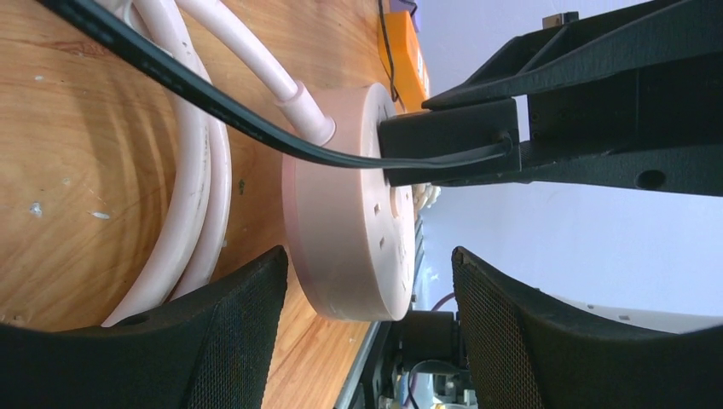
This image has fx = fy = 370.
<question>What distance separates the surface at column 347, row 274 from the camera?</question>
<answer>11.9 cm</answer>
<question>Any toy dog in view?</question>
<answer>no</answer>
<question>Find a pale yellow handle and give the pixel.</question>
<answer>no pale yellow handle in view</answer>
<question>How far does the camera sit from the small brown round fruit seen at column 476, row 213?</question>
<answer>not in this picture</answer>
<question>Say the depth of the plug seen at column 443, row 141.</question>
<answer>13.5 cm</answer>
